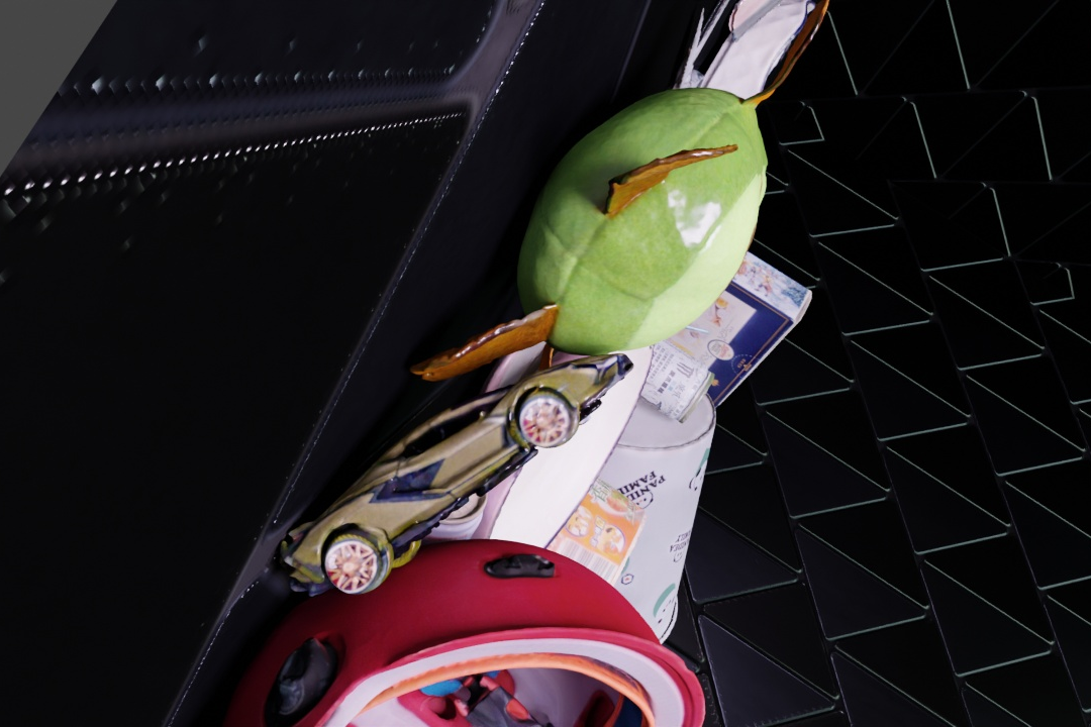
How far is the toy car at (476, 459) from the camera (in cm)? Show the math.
Edges: (298, 590), (608, 354)
True size ≈ 15.4 cm
Apparent size = √((608 - 298)² + (590 - 354)²) = 390 px
Focal length ≈ 930 px
Depth = focal length × true size / apparent size = 930 × 15.4 / 390 = 36.7 cm
